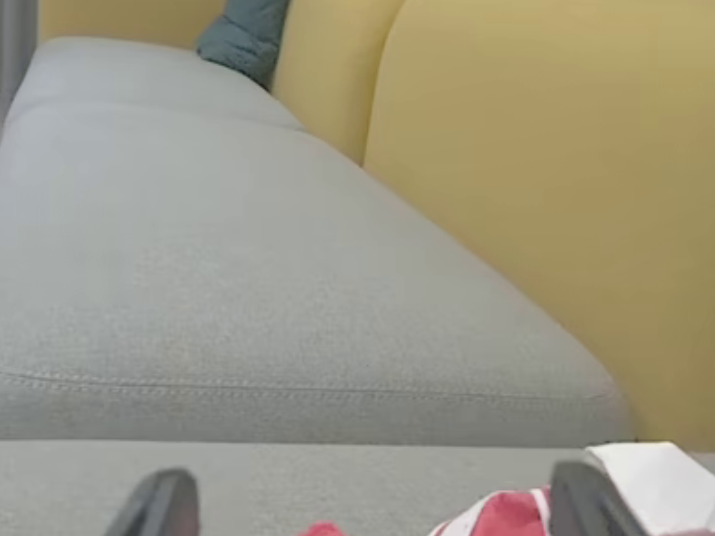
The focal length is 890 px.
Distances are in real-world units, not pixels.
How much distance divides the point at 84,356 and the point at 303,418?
0.157 m

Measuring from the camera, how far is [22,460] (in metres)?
0.420

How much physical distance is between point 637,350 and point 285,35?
1.751m

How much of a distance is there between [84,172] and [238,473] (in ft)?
2.192

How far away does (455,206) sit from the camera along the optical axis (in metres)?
1.263

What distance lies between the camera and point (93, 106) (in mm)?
1461

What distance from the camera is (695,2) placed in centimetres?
87.2

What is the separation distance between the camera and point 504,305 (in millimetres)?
852

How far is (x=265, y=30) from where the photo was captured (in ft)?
7.968

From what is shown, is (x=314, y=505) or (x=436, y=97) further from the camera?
(x=436, y=97)

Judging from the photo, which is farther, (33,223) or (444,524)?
(33,223)

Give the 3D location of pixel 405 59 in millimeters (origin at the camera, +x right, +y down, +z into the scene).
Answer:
(81, -339, 1550)

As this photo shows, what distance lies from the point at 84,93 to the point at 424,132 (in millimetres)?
631

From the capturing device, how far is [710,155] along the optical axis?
0.764 m

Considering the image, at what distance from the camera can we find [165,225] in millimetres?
854

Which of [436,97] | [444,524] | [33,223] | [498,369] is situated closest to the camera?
[444,524]

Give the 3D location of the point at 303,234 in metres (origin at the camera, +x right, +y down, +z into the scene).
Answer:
(-0.053, -0.031, 0.899)

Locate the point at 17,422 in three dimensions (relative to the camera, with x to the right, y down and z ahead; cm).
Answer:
(-22.4, 10.1, 57.9)

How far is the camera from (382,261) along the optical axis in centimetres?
87.3

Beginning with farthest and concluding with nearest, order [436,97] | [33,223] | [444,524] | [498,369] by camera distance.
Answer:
[436,97] → [33,223] → [498,369] → [444,524]

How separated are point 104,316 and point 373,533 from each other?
340 millimetres

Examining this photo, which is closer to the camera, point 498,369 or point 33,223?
point 498,369

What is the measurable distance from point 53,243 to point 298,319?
9.38 inches
